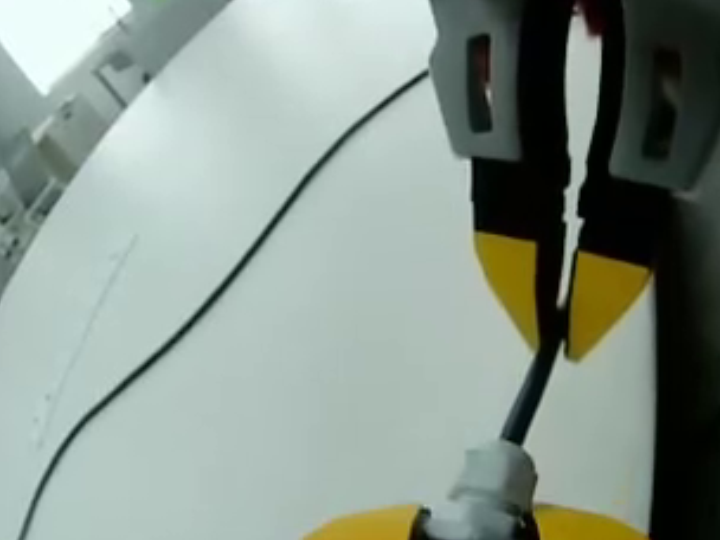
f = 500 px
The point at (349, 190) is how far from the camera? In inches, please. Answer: roughly 15.8 inches
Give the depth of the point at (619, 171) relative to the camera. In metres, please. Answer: roughly 0.108 metres
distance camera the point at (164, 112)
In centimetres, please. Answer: roughly 91.1 centimetres
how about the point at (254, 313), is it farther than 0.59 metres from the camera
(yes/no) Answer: no
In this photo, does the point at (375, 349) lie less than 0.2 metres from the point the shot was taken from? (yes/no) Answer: no
